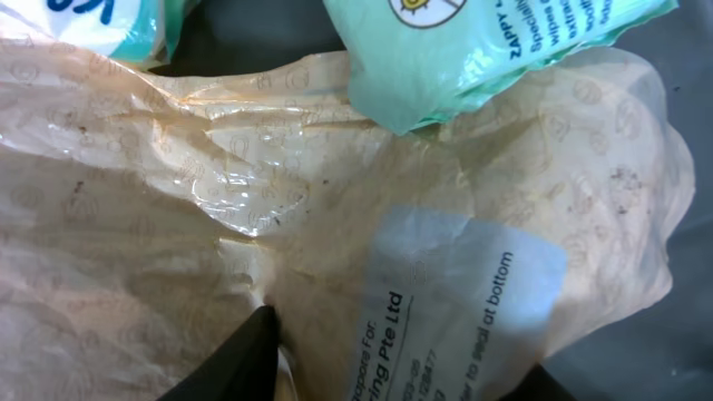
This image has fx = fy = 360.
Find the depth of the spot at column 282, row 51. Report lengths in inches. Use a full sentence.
Relative to the camera, the spot at column 282, row 51 sits at a depth of 3.7 inches.
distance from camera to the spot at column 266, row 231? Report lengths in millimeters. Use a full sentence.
Looking through the camera, the spot at column 266, row 231 is about 93 millimeters away.
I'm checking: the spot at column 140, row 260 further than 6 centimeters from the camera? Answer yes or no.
Yes
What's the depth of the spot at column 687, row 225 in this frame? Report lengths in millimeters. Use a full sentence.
Relative to the camera, the spot at column 687, row 225 sits at a depth of 97 millimeters.
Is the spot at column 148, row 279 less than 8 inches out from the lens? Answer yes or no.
Yes
